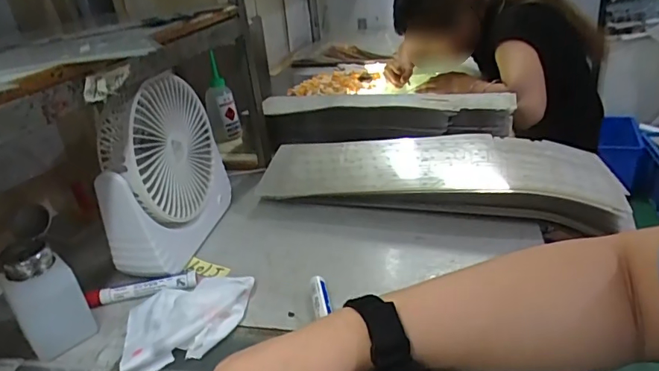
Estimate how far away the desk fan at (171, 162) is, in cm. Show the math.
Opposite edges: (164, 72), (164, 276)
Real size ≈ 23.6 cm
Size in the image = 276 − 72 = 204 px
Focal length ≈ 470 px
Depth = focal length × real size ÷ size in the image = 470 × 23.6 ÷ 204 = 54.4 cm
